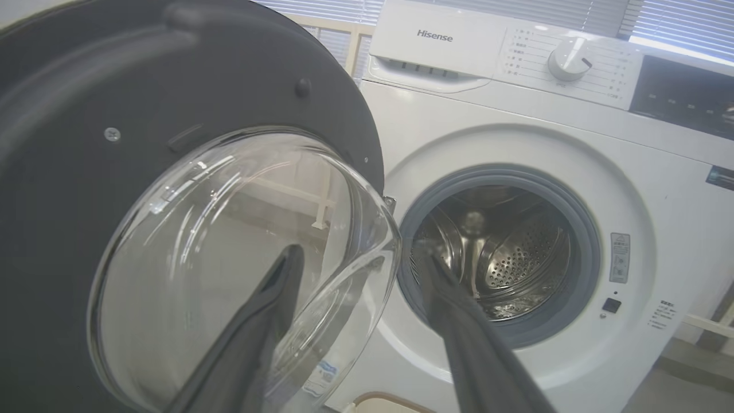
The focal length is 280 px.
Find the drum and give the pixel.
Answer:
(499, 252)

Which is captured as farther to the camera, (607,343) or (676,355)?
(676,355)

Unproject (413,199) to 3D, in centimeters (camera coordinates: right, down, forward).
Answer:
(7.8, 0.0, 47.5)

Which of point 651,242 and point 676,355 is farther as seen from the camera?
point 676,355

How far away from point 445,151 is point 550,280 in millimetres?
288

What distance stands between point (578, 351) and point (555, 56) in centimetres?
45.3

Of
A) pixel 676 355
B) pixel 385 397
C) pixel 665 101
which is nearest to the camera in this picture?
pixel 665 101

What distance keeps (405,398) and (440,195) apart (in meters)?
0.401

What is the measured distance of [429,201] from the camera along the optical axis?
466 millimetres

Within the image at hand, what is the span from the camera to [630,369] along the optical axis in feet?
1.375

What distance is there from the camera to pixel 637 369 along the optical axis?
41.6 cm

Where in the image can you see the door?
(85, 172)

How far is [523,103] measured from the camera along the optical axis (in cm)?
36.3

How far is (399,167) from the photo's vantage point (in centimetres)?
46.1

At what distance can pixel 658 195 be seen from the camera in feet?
1.205

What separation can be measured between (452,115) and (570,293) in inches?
13.32

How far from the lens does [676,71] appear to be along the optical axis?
12.01 inches

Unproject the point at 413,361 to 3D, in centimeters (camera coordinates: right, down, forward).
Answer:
(8.8, 30.0, 52.3)

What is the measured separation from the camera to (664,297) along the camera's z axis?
388 mm
